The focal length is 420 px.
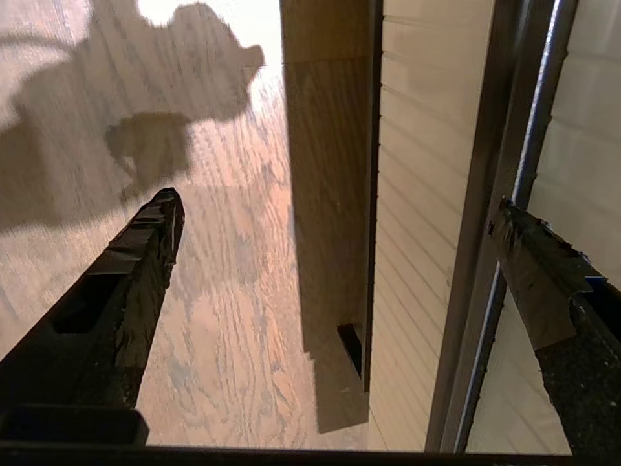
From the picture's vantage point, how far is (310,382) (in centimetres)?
59.8

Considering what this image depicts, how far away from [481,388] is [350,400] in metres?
0.464

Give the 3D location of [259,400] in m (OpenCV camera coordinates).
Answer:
(-0.072, 0.236, 0.587)

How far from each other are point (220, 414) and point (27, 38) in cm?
49.2

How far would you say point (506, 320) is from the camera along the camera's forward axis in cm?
18.1

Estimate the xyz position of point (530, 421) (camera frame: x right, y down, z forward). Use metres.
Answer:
(0.093, 0.080, 0.177)

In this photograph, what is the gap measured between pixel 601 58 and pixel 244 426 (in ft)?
2.018

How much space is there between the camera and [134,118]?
36.5cm

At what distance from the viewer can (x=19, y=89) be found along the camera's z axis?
33.1 cm

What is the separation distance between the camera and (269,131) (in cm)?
40.2

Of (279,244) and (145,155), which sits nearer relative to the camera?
(145,155)

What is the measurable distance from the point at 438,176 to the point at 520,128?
0.079m

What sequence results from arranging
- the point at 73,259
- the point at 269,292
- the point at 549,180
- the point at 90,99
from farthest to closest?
the point at 269,292
the point at 73,259
the point at 90,99
the point at 549,180

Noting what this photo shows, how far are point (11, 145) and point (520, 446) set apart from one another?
1.384 feet

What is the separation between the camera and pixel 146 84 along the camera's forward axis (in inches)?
13.95

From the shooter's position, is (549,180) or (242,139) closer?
(549,180)

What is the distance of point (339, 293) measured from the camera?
52.8cm

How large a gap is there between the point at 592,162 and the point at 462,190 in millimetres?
74

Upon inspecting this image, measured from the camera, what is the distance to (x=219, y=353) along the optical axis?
0.525 metres

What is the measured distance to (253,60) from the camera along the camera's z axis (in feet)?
1.203

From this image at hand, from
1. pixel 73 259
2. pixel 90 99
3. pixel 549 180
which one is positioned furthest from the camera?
pixel 73 259

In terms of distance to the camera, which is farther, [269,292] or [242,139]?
[269,292]

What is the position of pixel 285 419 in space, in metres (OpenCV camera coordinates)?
(-0.038, 0.279, 0.622)
